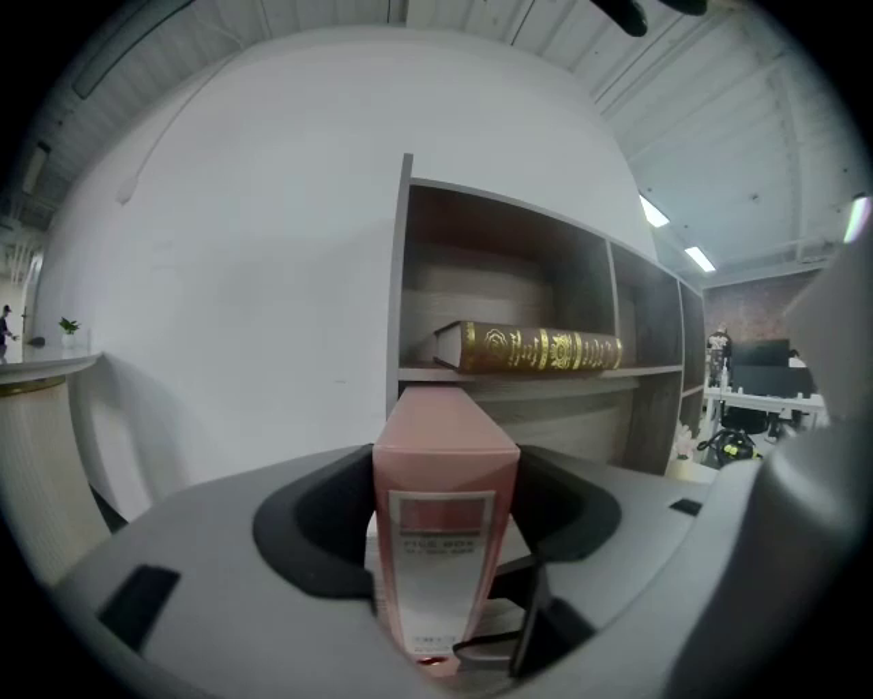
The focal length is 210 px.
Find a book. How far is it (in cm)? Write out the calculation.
Location: (540, 348)
Endpoints: (528, 328), (528, 373)
Size in the image = 373 - 328 = 45 px
Actual size ≈ 4.4 cm
Distance from the camera = focal length × actual size / size in the image = 210 × 4.4 / 45 = 20.5 cm
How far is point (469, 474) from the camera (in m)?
0.066
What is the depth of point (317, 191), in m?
0.302
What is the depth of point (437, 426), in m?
0.089
